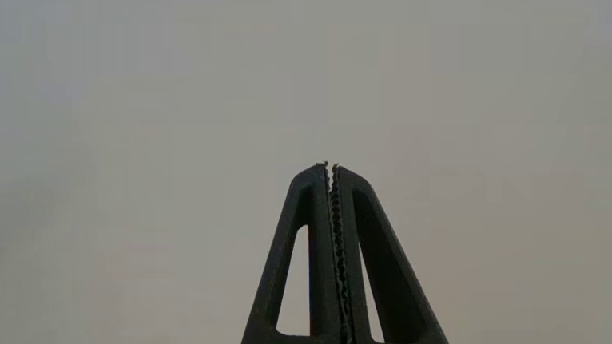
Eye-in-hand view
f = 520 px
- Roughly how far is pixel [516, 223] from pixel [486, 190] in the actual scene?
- 3.4 cm
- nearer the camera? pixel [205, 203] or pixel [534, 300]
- pixel [205, 203]
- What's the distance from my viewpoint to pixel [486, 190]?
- 29.3 cm
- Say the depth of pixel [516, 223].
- 30.7 cm
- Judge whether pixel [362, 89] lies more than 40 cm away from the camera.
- no
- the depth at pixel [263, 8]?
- 24.6 cm
